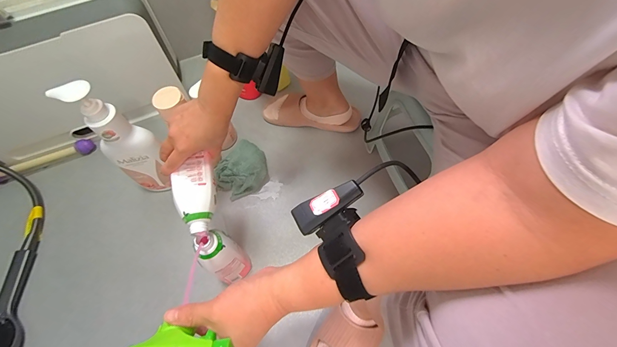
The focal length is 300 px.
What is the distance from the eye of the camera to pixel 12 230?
0.73 m

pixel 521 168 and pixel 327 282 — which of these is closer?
pixel 521 168

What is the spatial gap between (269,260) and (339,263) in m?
0.41

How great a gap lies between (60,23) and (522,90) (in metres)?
0.85

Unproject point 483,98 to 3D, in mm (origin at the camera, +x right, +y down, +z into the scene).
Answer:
(127, -54, 218)

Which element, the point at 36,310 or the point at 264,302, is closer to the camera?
the point at 264,302

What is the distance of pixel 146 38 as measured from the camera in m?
0.66

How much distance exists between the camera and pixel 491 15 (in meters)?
0.19

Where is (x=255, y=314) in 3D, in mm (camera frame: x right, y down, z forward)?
(-46, 123, 262)

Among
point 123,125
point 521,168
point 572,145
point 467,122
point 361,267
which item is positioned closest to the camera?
point 572,145

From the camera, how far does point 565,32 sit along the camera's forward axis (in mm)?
153

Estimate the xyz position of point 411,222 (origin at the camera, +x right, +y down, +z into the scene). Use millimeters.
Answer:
(74, 35, 218)

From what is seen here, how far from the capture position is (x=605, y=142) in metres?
0.14

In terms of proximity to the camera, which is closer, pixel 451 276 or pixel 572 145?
pixel 572 145

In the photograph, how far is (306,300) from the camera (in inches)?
9.86

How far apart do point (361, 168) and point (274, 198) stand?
0.22m

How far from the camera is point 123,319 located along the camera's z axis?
0.59 m

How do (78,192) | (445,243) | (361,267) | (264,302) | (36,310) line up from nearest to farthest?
(445,243) < (361,267) < (264,302) < (36,310) < (78,192)

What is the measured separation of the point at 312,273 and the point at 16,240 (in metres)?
0.85

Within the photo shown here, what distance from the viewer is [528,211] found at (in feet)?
0.59

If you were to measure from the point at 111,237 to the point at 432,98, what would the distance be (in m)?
0.72

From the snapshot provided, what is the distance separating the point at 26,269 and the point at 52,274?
0.208 ft

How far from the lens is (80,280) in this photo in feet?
2.09
